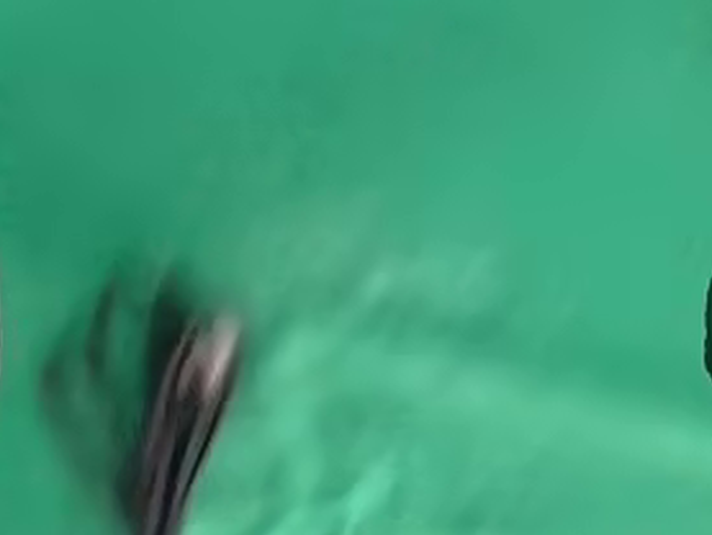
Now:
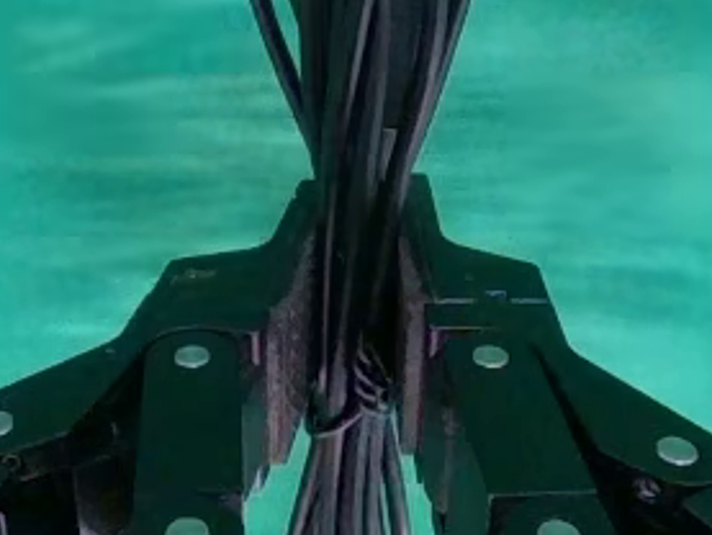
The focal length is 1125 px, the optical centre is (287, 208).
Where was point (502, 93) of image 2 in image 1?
[393, 412]
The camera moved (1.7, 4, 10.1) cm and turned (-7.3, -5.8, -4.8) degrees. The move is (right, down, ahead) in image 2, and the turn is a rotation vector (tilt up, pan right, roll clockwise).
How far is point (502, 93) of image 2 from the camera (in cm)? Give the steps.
In image 1: (393, 412)
Lens distortion: small
With the camera's turn undone = (393, 412) rotated by (7.3, 5.8, 4.8) degrees = (495, 281)
Disparity in y = 281 − 93 = 188 px
Pixels from centre = 281 − 208 = 73 px
Depth = (focal length × move down − pixels from centre × move ahead) / disparity = (1125 × 4 − 73 × 10.1) / 188 = (4500 − 737.3) / 188 = 3762.7 / 188 = 20.0 cm
